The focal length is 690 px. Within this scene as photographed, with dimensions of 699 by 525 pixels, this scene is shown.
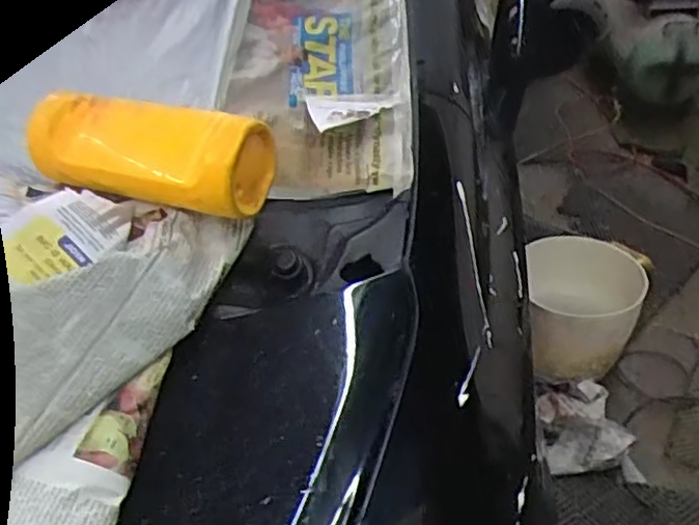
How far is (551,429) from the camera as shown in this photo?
5.463 ft

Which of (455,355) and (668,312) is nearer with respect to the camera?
(455,355)

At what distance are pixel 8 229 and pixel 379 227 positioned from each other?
1.003 ft

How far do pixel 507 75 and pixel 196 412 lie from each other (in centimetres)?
64.9

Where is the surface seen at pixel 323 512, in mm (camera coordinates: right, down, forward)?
(-18, 169, 471)

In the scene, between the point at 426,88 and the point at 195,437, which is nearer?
the point at 195,437

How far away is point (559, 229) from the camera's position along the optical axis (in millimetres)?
2387

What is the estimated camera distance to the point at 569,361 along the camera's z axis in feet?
5.547

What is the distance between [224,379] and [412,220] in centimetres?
22.7

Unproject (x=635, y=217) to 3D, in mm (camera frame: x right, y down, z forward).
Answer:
(986, -156, 2394)

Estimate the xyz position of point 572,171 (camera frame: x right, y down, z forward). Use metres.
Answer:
(0.861, -0.349, 2.672)

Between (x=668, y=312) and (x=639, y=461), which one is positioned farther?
(x=668, y=312)

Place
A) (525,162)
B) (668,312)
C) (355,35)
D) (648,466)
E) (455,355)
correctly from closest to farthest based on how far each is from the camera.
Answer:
(455,355) < (355,35) < (648,466) < (668,312) < (525,162)

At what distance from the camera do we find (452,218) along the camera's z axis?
66.5cm

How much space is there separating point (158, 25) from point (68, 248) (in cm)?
31.0

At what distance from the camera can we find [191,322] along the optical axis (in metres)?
0.513

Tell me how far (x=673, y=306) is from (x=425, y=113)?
166.7 centimetres

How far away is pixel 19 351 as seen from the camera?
447mm

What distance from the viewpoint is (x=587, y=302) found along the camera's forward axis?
2.047m

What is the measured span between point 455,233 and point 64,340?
35.9 centimetres

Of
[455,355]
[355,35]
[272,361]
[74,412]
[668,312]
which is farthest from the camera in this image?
[668,312]

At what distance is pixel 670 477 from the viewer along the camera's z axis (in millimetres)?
1541

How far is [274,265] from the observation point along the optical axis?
59.2 cm
